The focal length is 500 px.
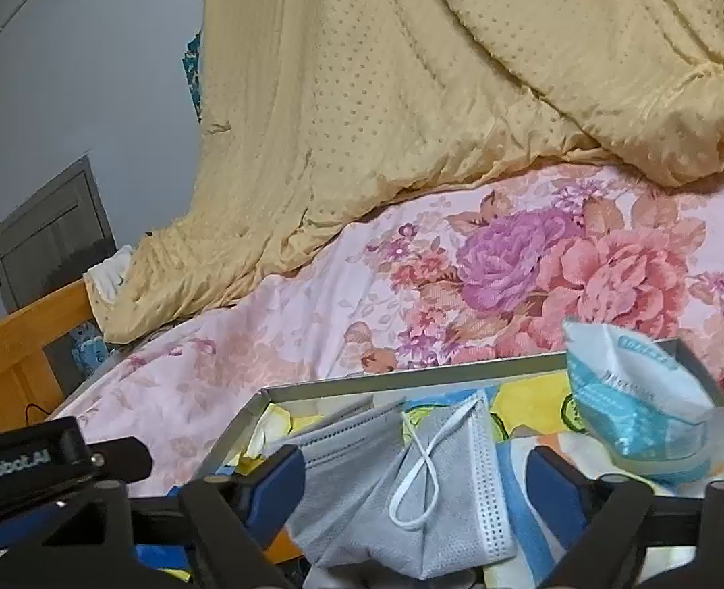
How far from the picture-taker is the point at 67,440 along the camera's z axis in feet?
0.428

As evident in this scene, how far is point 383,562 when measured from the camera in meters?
0.172

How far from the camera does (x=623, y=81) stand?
0.508 meters

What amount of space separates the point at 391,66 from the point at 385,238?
316mm

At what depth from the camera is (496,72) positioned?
63.8 cm

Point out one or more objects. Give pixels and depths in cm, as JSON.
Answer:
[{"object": "grey face mask", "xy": [409, 500], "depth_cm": 18.9}, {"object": "pale blue mask packet", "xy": [632, 406], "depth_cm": 17.0}]

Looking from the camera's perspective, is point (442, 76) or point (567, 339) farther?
point (442, 76)

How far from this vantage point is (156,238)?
29.45 inches

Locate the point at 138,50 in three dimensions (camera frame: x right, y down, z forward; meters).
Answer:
(-0.643, -0.691, 1.192)

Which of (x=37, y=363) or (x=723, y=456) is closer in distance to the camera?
(x=723, y=456)

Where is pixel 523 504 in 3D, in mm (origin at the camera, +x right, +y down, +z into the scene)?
(62, 81, 174)

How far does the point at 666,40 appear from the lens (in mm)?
547

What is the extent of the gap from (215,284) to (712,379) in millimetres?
569

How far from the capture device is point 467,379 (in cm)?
38.4

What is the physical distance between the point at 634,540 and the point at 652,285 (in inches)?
15.50

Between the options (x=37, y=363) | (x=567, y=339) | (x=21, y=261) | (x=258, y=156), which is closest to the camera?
(x=567, y=339)

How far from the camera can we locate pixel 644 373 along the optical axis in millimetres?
170

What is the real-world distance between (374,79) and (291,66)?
264 mm
